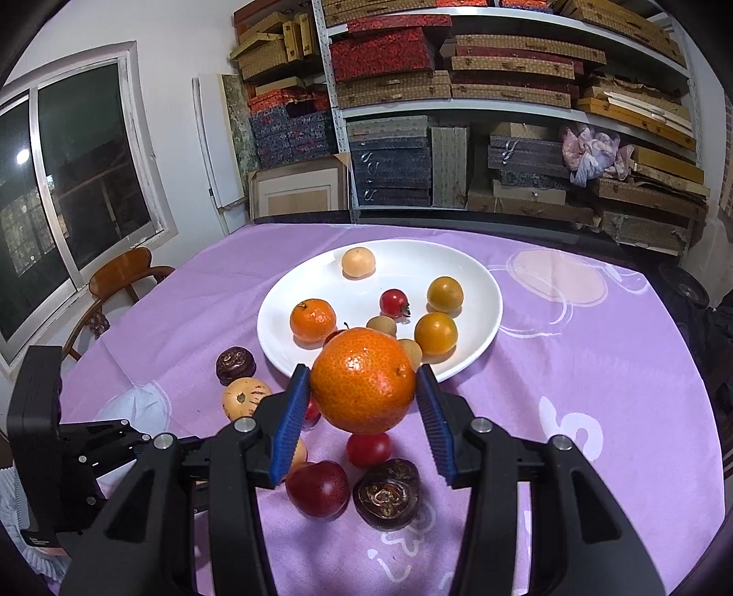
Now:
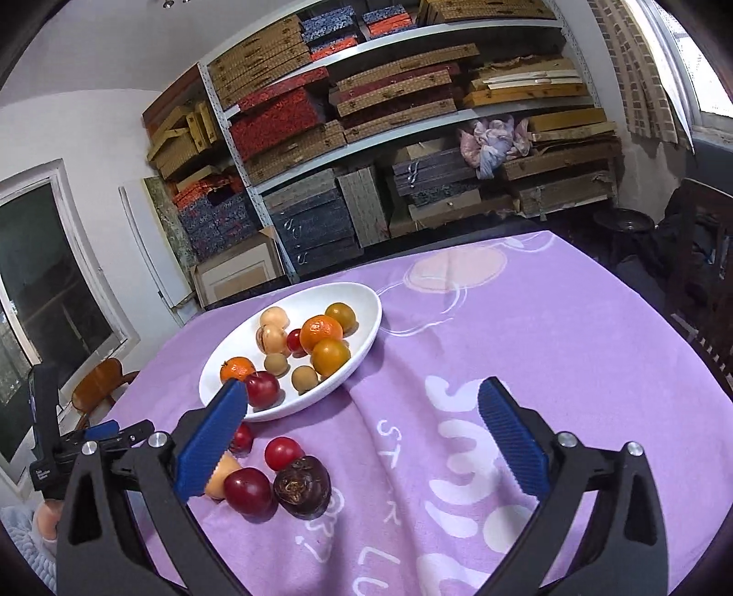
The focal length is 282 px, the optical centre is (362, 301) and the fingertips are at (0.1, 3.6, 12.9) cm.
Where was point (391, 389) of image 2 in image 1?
[500, 399]
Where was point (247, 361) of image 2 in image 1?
[329, 308]
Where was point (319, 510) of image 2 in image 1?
[403, 524]
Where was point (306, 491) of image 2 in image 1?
[401, 505]
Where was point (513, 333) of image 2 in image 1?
[611, 376]
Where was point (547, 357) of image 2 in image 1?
[631, 414]
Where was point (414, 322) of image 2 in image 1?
[525, 324]
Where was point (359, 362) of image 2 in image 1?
[477, 358]
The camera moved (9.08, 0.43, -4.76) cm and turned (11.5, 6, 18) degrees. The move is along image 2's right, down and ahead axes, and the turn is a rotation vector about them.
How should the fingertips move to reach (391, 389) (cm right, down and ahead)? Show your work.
Same point in image 1: (500, 399)
Lens distortion: too large to triangulate
Depth by eye ≈ 24.1 cm
Right of the camera ≈ 2.5 cm
Down from the camera ≈ 7.9 cm
From the fingertips = (right, down, depth) - fingertips = (2.5, 7.9, 24.1) - (0.1, 3.6, 12.9) = (2.4, 4.3, 11.2) cm
Between the fingers? no
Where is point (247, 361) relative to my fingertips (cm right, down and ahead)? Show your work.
Same point in image 1: (329, 308)
Lens distortion: too large to triangulate
Depth by eye ≈ 31.2 cm
Right of the camera ≈ -13.9 cm
Down from the camera ≈ 7.2 cm
From the fingertips = (right, down, depth) - fingertips = (-13.9, 7.2, 31.2) - (0.1, 3.6, 12.9) = (-14.0, 3.6, 18.3) cm
Between the fingers? no
